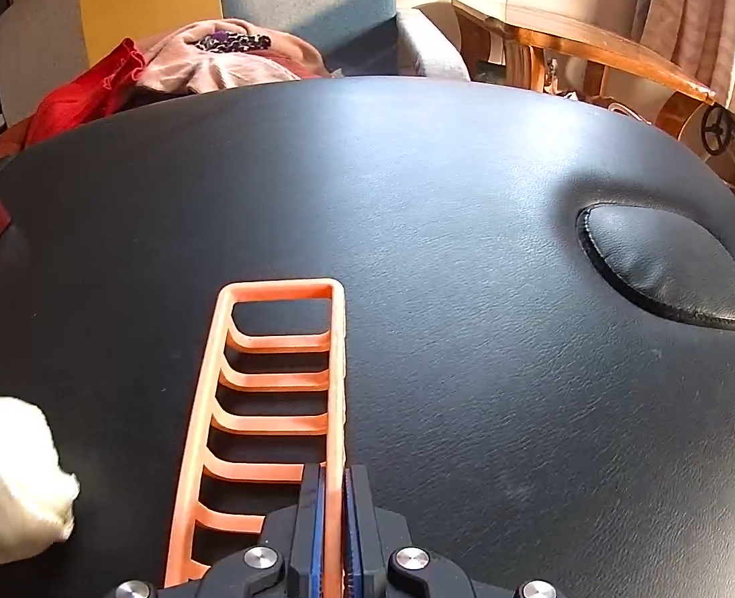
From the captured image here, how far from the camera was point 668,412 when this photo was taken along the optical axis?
0.146 m

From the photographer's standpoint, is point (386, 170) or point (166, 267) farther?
point (386, 170)

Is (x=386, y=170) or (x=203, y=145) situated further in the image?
(x=203, y=145)

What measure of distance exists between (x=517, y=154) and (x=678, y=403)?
20.7 centimetres

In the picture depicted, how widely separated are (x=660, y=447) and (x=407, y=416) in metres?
0.113

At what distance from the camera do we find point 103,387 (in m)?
0.155

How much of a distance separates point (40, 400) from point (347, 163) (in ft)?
0.755

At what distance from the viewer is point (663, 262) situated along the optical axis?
0.215m

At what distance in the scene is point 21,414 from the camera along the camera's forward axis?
0.104 meters

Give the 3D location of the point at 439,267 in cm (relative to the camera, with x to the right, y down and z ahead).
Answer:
(3.5, -1.6, 19.9)

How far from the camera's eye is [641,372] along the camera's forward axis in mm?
160

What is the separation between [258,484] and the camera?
127 millimetres

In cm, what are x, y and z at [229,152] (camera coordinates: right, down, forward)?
(-10.2, -11.5, 29.0)

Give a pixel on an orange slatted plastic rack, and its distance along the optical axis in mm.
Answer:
(266,408), 147 mm

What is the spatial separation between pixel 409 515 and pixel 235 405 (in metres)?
0.076

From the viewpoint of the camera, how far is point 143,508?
0.120 meters

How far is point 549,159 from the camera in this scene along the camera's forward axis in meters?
0.284

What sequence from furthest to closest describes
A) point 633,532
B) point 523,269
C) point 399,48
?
point 399,48 > point 523,269 > point 633,532
